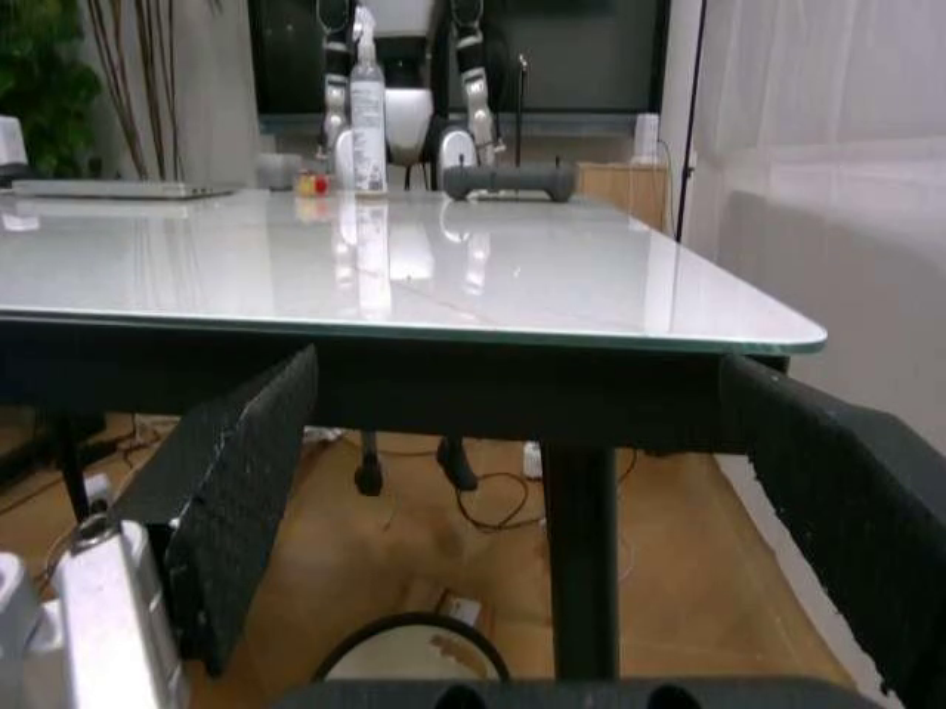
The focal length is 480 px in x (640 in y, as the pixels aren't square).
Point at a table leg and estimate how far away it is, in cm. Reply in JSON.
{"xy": [580, 486], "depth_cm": 30.0}
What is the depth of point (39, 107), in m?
2.35
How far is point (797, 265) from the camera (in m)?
1.16
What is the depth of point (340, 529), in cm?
146.3
